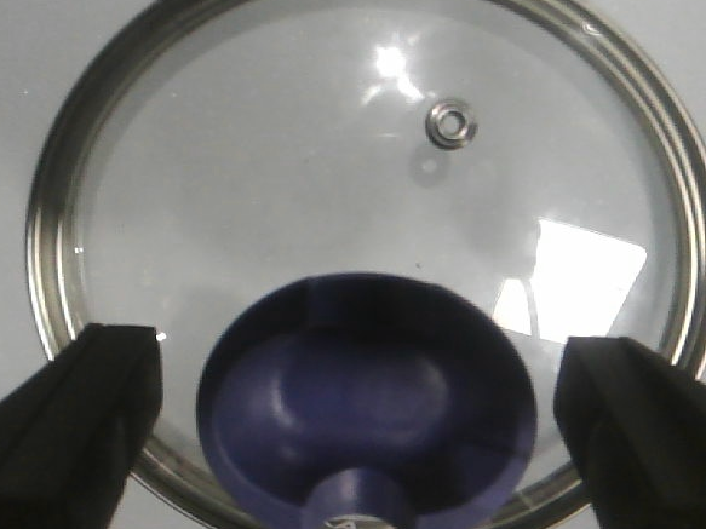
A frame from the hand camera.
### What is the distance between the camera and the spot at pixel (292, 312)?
10.2 centimetres

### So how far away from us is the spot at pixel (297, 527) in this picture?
11.5 centimetres

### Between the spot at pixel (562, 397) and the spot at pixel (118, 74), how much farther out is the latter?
3.3 centimetres

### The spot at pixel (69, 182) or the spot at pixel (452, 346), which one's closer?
the spot at pixel (452, 346)

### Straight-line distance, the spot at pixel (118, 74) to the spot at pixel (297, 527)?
10.5 centimetres

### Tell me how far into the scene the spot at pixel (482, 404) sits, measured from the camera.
10.8 centimetres

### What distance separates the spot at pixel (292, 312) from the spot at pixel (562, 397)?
4.9 centimetres

